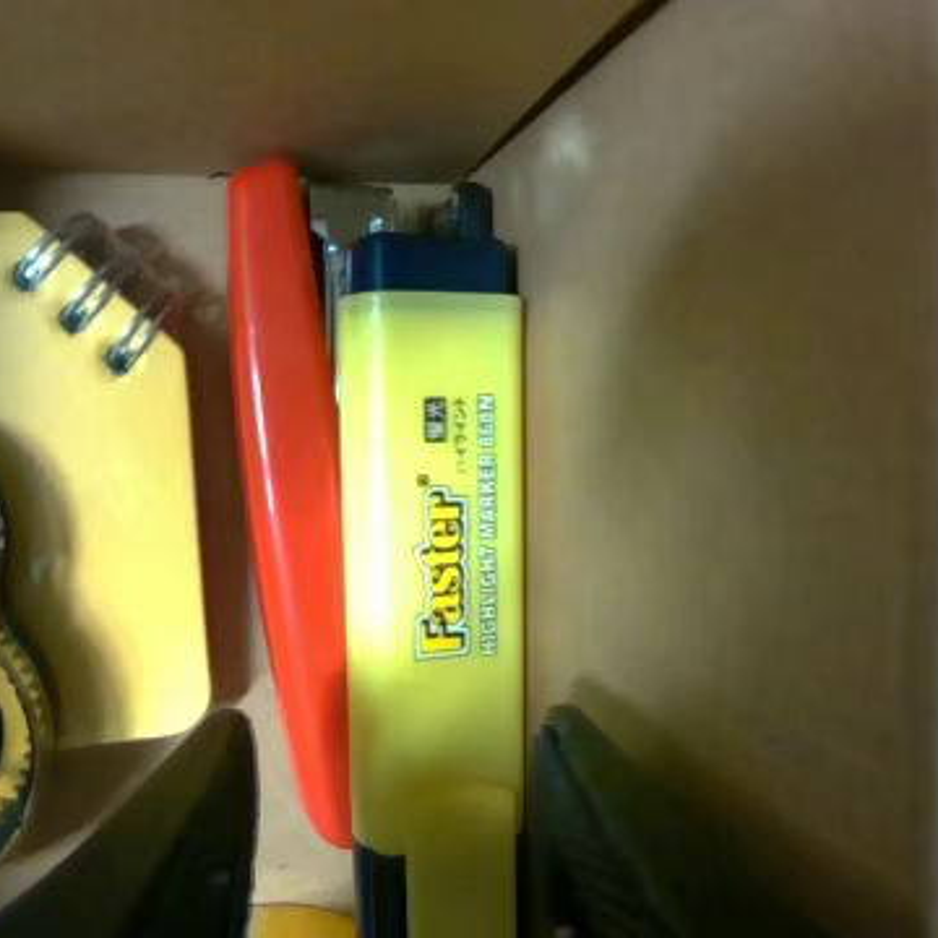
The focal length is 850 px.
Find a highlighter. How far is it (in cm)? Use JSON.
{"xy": [431, 308], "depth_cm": 11.2}
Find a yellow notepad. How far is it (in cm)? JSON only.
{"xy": [76, 431], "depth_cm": 12.2}
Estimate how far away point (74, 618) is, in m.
0.12
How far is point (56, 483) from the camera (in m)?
0.12
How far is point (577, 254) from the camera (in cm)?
10.1
